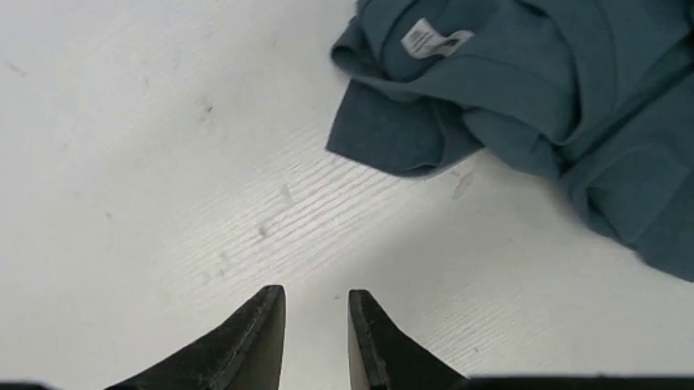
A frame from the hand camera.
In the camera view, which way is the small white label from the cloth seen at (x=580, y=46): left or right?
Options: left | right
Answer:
left
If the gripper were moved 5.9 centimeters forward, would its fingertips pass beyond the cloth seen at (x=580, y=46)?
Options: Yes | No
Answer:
No
